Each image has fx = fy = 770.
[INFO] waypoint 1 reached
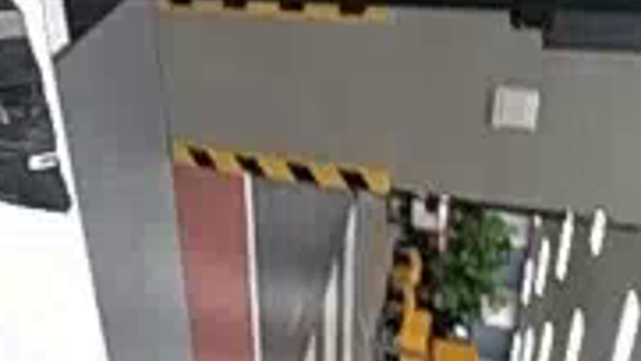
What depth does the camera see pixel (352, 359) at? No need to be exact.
8.6 meters.

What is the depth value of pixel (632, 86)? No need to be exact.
2.3 meters.

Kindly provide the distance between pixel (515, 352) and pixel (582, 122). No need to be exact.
8.9 meters.

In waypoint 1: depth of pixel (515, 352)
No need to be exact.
10.8 meters.

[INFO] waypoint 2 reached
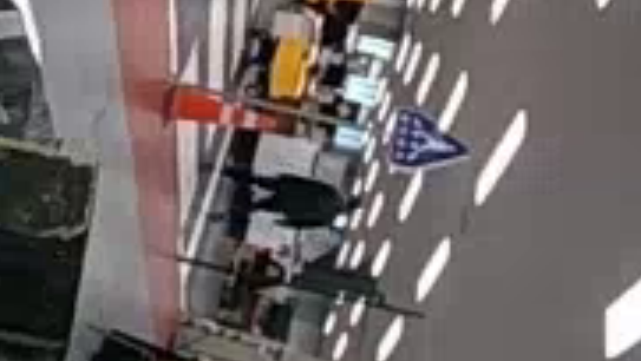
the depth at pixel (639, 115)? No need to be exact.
4.3 meters.

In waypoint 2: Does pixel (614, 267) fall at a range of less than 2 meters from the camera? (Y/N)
N.

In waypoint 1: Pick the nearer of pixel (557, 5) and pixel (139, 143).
Pixel (557, 5).

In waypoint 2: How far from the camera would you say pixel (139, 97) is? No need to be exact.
4.4 meters.

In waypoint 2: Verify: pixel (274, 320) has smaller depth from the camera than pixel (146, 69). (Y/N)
N.

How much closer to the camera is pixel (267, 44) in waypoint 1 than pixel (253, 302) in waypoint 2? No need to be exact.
5.7 meters.

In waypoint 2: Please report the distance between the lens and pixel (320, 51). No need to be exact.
8.7 meters.

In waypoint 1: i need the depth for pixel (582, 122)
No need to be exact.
2.4 meters.

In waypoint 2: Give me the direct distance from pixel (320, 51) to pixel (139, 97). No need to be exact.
4.6 meters.

